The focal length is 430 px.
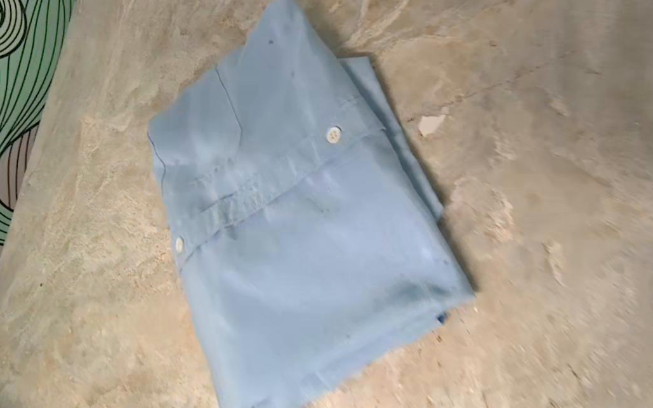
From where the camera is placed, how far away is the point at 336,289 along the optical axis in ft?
0.963

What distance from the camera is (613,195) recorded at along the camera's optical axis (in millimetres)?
249

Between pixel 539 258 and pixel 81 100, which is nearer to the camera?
pixel 539 258

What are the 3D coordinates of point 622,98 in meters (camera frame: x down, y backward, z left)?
(-0.060, -0.255, -0.181)

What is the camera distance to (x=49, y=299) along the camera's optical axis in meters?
0.513

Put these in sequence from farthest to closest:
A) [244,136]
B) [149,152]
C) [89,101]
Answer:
1. [89,101]
2. [149,152]
3. [244,136]

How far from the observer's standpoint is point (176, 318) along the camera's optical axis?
1.334ft

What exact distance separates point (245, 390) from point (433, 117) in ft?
0.750

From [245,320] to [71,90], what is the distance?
0.449 meters

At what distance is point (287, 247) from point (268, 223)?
25 mm

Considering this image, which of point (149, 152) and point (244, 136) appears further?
point (149, 152)

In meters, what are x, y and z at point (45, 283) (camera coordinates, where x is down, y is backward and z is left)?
(0.090, -0.525, 0.338)

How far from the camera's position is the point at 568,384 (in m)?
0.243

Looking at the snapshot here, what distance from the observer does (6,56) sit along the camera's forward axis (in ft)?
1.988

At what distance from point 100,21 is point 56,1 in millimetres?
137

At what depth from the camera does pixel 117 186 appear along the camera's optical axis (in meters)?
0.490

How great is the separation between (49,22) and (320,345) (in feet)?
2.094

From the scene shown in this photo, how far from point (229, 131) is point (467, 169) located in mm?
195

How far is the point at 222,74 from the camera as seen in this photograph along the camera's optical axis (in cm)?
37.3

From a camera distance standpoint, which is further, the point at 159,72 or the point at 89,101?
the point at 89,101

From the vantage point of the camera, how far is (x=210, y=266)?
1.103ft

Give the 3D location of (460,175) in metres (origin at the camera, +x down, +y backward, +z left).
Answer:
(-0.019, -0.298, -0.095)

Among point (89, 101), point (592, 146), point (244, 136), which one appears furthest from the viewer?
point (89, 101)
